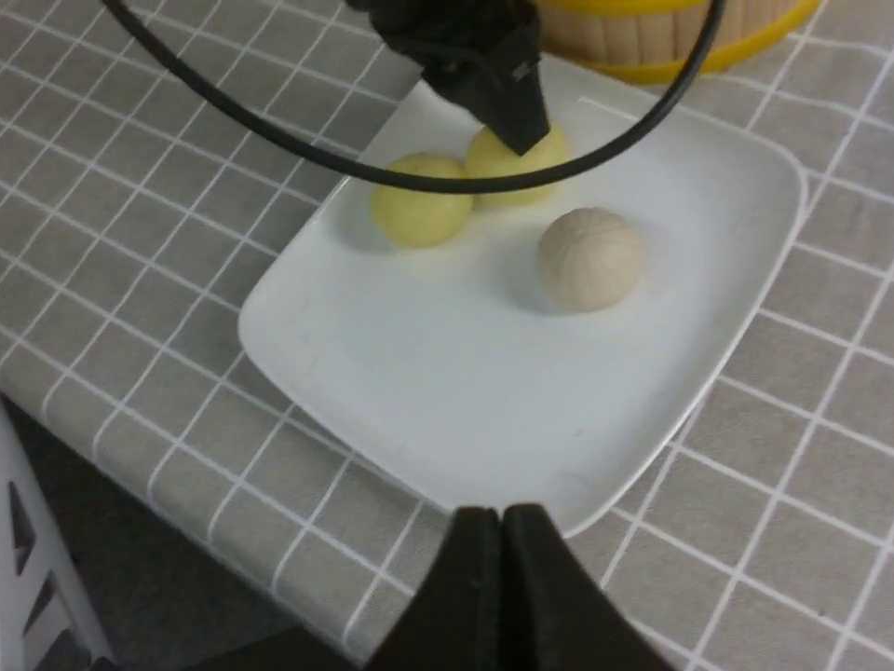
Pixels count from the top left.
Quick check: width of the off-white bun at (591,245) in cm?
Approximately 5.3 cm.
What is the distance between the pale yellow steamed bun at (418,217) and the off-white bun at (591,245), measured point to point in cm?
Approximately 9.7 cm.
